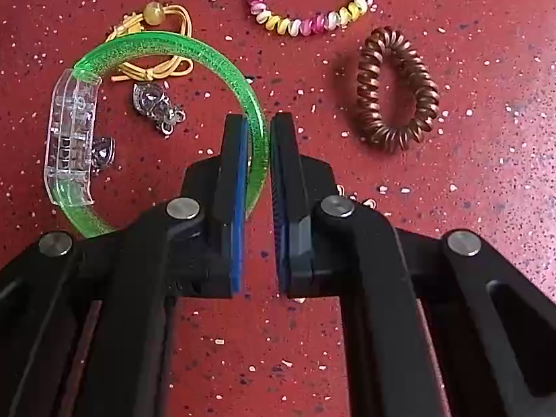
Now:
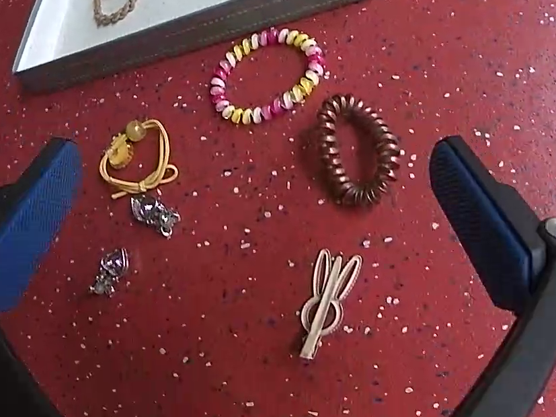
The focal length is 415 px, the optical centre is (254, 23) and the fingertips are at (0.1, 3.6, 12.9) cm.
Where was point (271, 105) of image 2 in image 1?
[313, 21]
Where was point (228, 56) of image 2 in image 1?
out of view
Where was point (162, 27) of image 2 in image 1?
out of view
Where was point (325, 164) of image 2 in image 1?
[361, 95]
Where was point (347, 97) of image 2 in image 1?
[396, 33]
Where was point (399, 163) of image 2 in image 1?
[435, 114]
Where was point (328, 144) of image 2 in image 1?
[370, 74]
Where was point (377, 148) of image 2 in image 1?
[416, 93]
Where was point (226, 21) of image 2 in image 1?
out of view
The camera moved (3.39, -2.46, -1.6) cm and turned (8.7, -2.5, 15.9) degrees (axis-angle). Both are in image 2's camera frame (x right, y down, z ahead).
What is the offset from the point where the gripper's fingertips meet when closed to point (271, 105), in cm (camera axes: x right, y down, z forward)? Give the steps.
Same point in image 1: (313, 21)
Lens distortion: small
Without the rotation = (313, 21) rotated by (-8.7, 2.5, -15.9) degrees = (338, 65)
Shift in x = 338 − 271 = 67 px
Pixels from centre = 338 − 254 = 84 px
Depth = (focal length × move right − pixels from centre × move ahead) ÷ shift = (415 × 3.39 − 84 × (-1.6)) ÷ 67 = (1406.85 − (-134.4)) ÷ 67 = 1541.25 ÷ 67 = 23.0 cm
Right of the camera = (x − centre x) × depth ÷ focal length = (271 − 254) × 23.0 ÷ 415 = 0.9 cm
Down from the camera = (y − centre y) × depth ÷ focal length = (105 − 23) × 23.0 ÷ 415 = 4.5 cm
From the fingertips = (right, down, depth) − fingertips = (0.9, 4.5, 23.0) − (0.1, 3.6, 12.9) = (0.8, 0.9, 10.1) cm
If I closed now, would that point be between the fingertips? no
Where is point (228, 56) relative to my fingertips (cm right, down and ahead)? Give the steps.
Same point in image 1: out of view, so can't triangulate
Depth ≈ 26.6 cm
Right of the camera = (x − centre x) × depth ÷ focal length = (228 − 254) × 26.6 ÷ 415 = -1.7 cm
Down from the camera = (y − centre y) × depth ÷ focal length = (56 − 23) × 26.6 ÷ 415 = 2.1 cm
From the fingertips = (right, down, depth) − fingertips = (-1.7, 2.1, 26.6) − (0.1, 3.6, 12.9) = (-1.8, -1.5, 13.7) cm
If I closed now, would that point be between the fingertips? no
